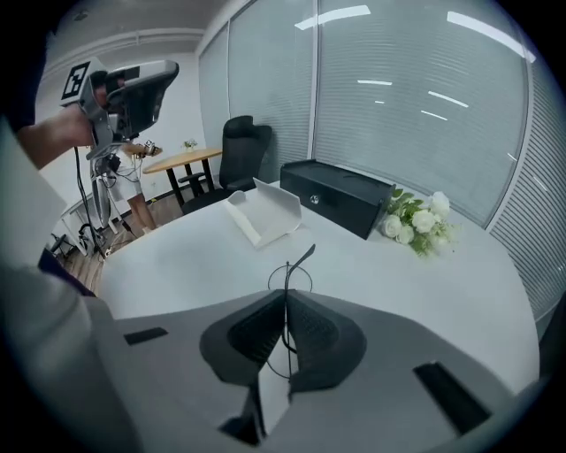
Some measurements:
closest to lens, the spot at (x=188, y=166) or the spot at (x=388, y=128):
the spot at (x=388, y=128)
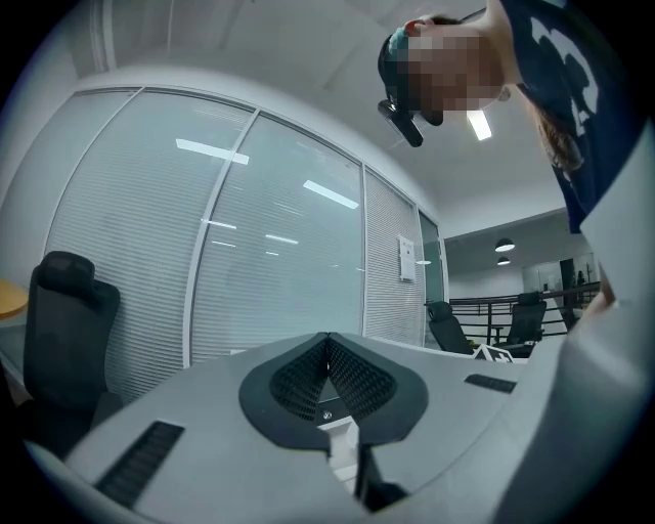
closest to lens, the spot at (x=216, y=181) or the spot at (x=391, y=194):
the spot at (x=216, y=181)
